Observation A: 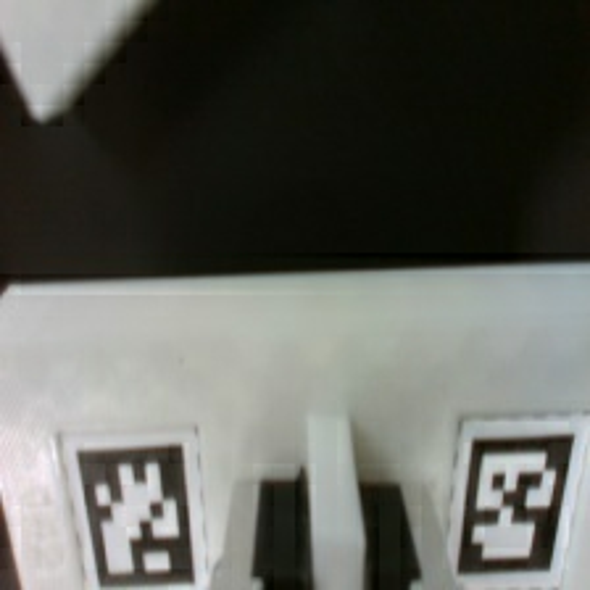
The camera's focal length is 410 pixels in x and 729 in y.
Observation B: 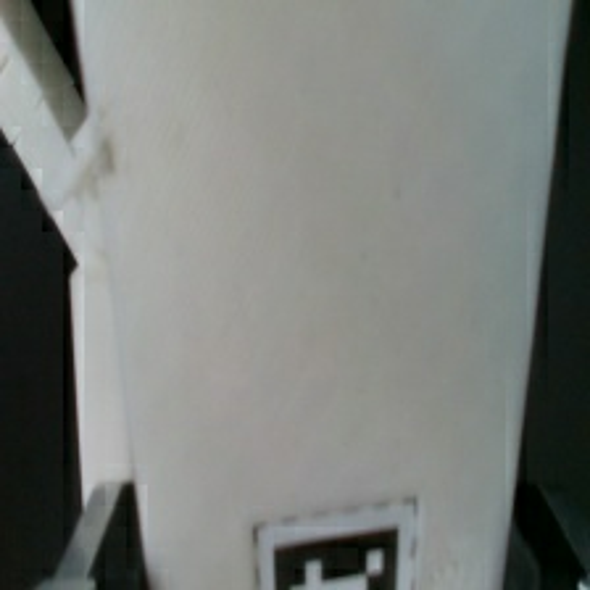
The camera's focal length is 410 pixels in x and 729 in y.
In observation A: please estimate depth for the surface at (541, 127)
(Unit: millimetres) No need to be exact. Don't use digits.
one hundred three millimetres
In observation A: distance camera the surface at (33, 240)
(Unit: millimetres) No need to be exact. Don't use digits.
one hundred ten millimetres
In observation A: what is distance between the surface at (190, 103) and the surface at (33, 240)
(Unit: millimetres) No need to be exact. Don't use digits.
forty-eight millimetres
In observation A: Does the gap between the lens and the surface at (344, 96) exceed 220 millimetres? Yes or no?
no
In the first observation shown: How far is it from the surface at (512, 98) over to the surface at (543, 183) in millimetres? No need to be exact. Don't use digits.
sixteen millimetres
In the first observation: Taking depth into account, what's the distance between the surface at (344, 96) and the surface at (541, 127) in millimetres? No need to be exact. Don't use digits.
forty-nine millimetres
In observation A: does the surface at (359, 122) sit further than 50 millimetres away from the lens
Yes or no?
yes
